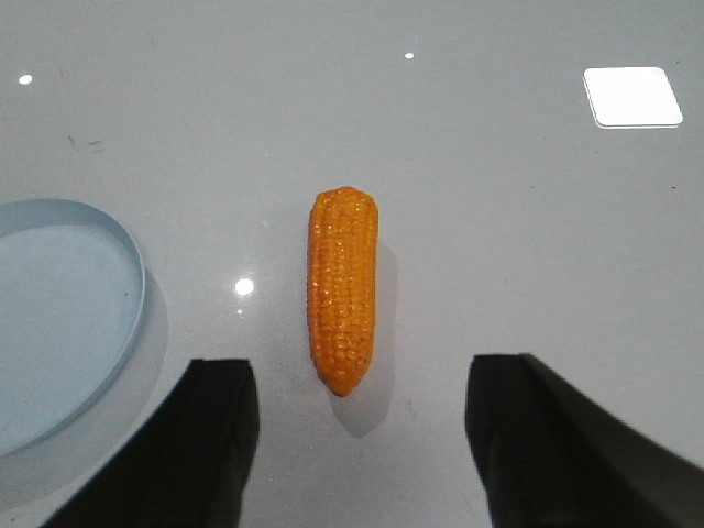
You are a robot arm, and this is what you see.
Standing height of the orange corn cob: 4.3cm.
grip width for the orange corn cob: 3.9cm.
